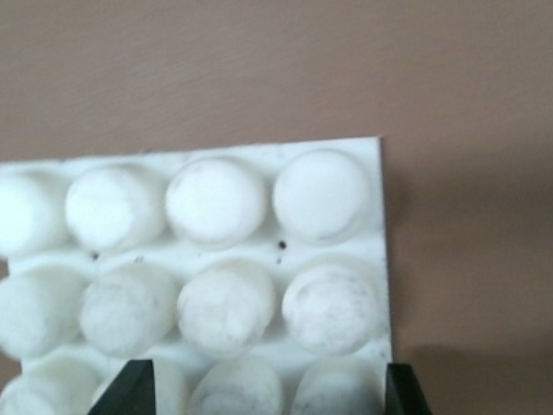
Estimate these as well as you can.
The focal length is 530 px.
- 30 cm: is the surface at 319,47 farther than that from the camera?
- nope
- Could you tell me how far apart the surface at 54,341 and the surface at 533,278 really are? No need to be exact.
- I get 15 cm.
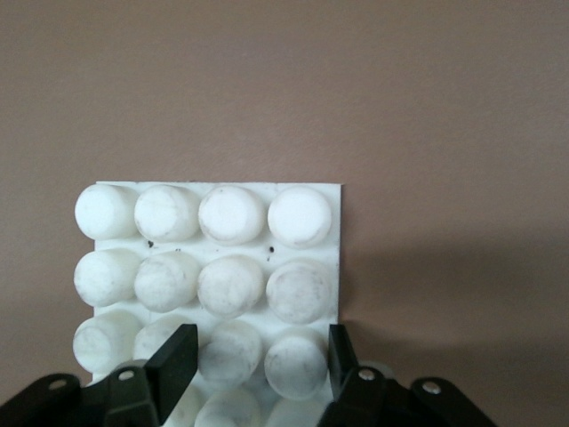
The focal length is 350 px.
- 6.9 cm: is the surface at 471,141 farther than that from the camera?
- yep
- Could you tell me how far apart the surface at 416,269 and the surface at 467,384 really are? No need to be exact.
- I get 6 cm.
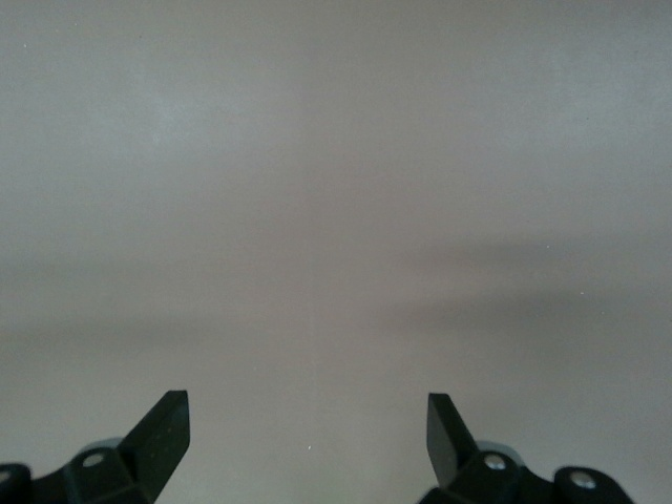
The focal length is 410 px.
- 40 cm: is the surface at 651,202 farther than that from the camera?
- yep
- Could you tell me how far apart the surface at 395,172 and the surface at 63,80 really are? No need to be exact.
- I get 41 cm.
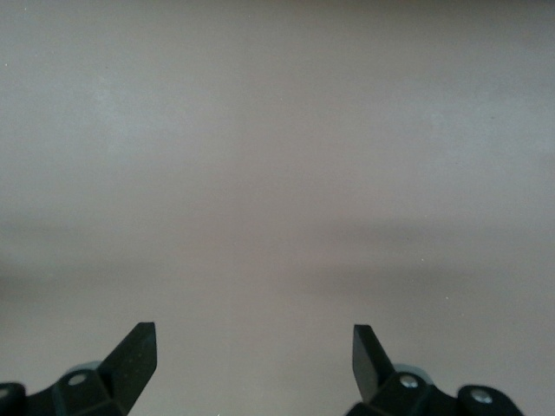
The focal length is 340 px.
- 61 cm: is the surface at 73,137 farther than that from the camera?
- nope
- Could you tell me how far apart the surface at 314,20 and the surface at 372,169 really are? No need to be exact.
- I get 23 cm.
